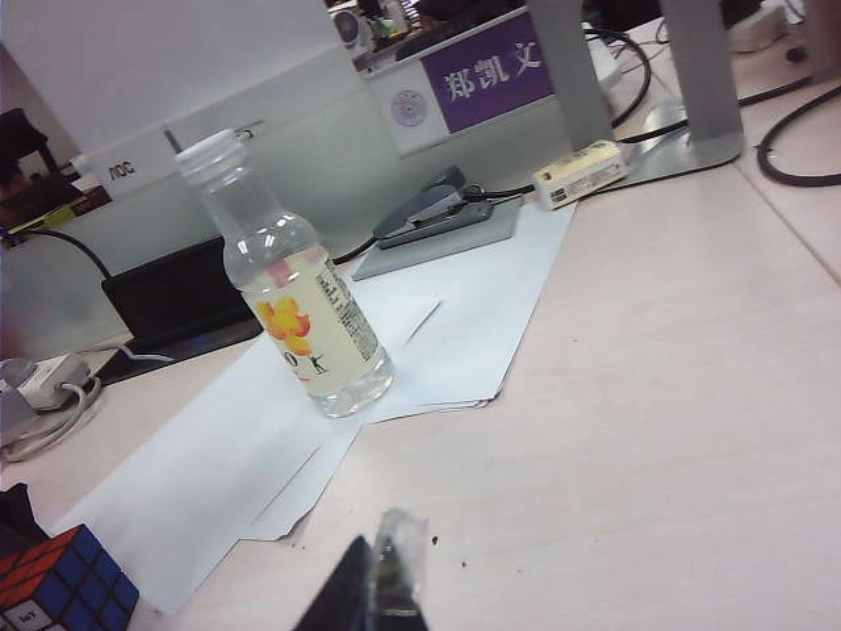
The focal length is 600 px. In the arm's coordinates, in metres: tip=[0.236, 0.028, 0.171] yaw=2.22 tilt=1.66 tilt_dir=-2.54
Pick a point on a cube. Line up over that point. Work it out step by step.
Cube: pixel (51, 584)
Where the gripper would land: below the picture
Gap right in the picture ≈ -0.243 m
Gap up in the picture ≈ 0.142 m
Picture right, in the arm's axes = (cos(yaw), sin(yaw)) = (cos(2.22), sin(2.22)) = (-0.605, 0.797)
Picture up, in the arm's axes = (-sin(yaw), cos(yaw)) = (-0.797, -0.605)
Move = gap right × picture right + gap up × picture up = -0.243 × (-0.605, 0.797) + 0.142 × (-0.797, -0.605) = (0.034, -0.280) m
Goal = tip + move = (0.236, 0.028) + (0.034, -0.280) = (0.270, -0.252) m
Length of the move = √(0.034² + (-0.280)²) = 0.282 m
Lined up before the move (within 0.02 m)? 0.282 ≥ 0.02, so no
